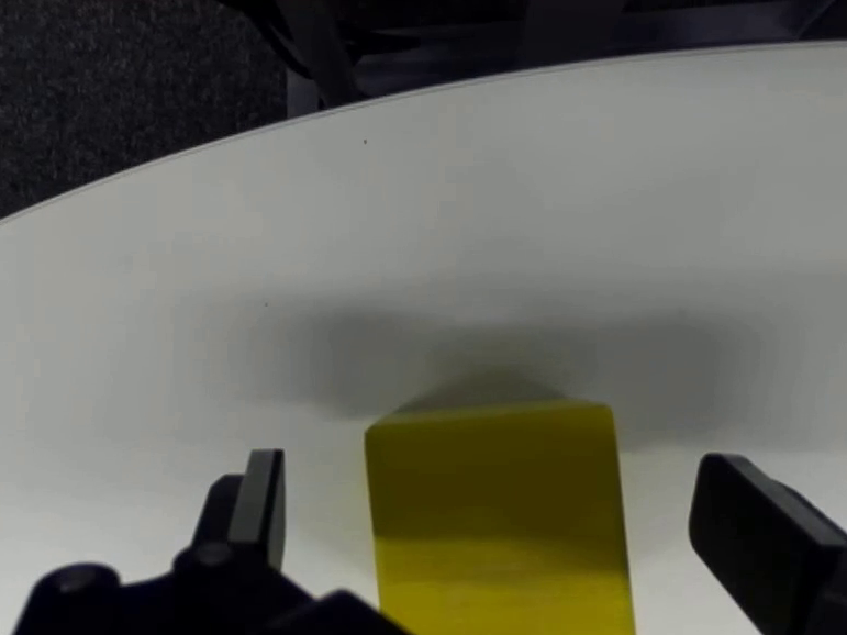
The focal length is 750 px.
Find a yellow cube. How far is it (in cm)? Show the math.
Pixel: (504, 517)
Edges: (374, 540), (623, 517)
Apparent span = sqrt((623 - 374)**2 + (540 - 517)**2) = 250 px
Actual span ~ 5.0 cm
Distance = focal length * actual span / apparent span = 750 * 5.0 / 250 = 15.0 cm
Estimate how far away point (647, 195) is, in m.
0.19
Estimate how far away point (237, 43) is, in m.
0.94
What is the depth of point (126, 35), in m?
0.96
